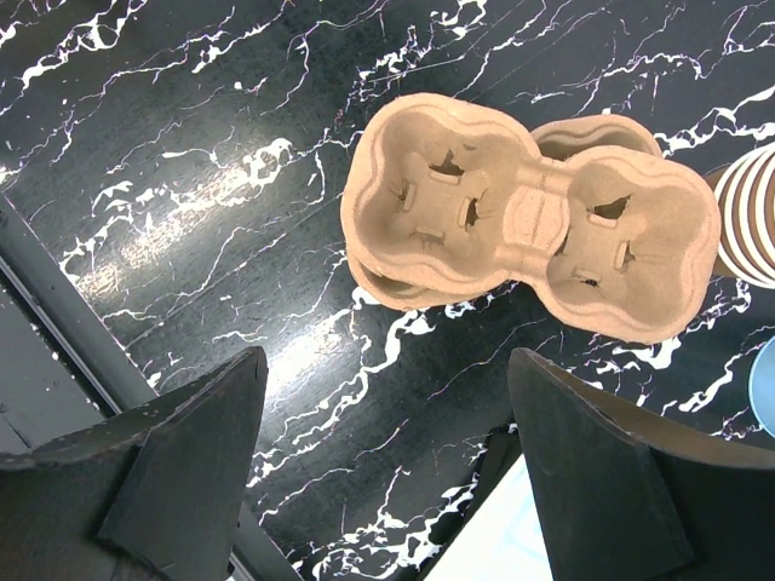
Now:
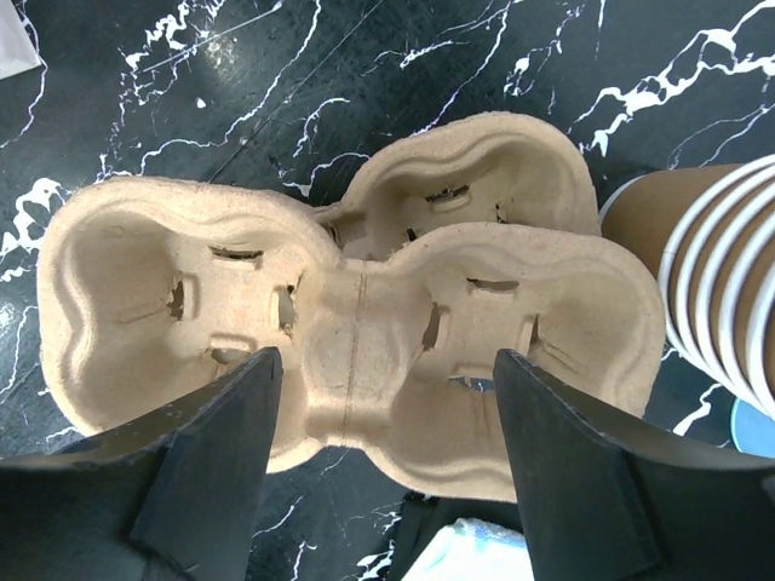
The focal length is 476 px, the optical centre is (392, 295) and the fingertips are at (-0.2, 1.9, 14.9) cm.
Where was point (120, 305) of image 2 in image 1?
[390, 176]
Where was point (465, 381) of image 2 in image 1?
[581, 278]
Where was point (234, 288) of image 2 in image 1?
[438, 195]
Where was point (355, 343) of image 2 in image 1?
[542, 206]
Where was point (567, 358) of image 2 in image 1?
[654, 257]
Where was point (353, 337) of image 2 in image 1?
[541, 202]
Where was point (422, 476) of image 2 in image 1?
[567, 310]
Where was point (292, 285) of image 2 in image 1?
[476, 197]
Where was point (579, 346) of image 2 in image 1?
[663, 247]
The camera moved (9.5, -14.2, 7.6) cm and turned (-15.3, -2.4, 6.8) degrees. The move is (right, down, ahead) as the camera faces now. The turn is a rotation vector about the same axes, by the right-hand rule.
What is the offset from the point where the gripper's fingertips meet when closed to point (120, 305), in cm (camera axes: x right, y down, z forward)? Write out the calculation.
Same point in image 1: (390, 176)
Lens distortion: small
Without the rotation = (390, 176) rotated by (15.3, 2.4, -6.8) degrees = (387, 28)
Disparity in y = 28 - 305 = -277 px
Pixels from centre = 28 - 295 = -267 px
Depth = (focal length * move down - pixels from centre * move ahead) / disparity = (476 * (-14.2) - (-267) * 7.6) / (-277) = (-6759.2 - (-2029.2)) / (-277) = -4730 / (-277) = 17.1 cm
Right of the camera = (x - centre x) * depth / focal length = (120 - 392) * 17.1 / 476 = -9.8 cm
Down from the camera = (y - centre y) * depth / focal length = (305 - 295) * 17.1 / 476 = 0.4 cm
From the fingertips = (right, down, depth) - fingertips = (-9.8, 0.4, 17.1) - (-0.2, 1.9, 14.9) = (-9.6, -1.5, 2.2) cm
Between the fingers? no
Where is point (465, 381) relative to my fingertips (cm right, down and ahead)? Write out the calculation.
Same point in image 1: (581, 278)
Lens distortion: small
Without the rotation = (581, 278) rotated by (15.3, 2.4, -6.8) degrees = (604, 119)
Disparity in y = 119 - 381 = -262 px
Pixels from centre = 119 - 295 = -176 px
Depth = (focal length * move down - pixels from centre * move ahead) / disparity = (476 * (-14.2) - (-176) * 7.6) / (-262) = (-6759.2 - (-1337.6)) / (-262) = -5421.6 / (-262) = 20.7 cm
Right of the camera = (x - centre x) * depth / focal length = (465 - 392) * 20.7 / 476 = 3.2 cm
Down from the camera = (y - centre y) * depth / focal length = (381 - 295) * 20.7 / 476 = 3.7 cm
From the fingertips = (right, down, depth) - fingertips = (3.2, 3.7, 20.7) - (-0.2, 1.9, 14.9) = (3.4, 1.8, 5.8) cm
Between the fingers? no
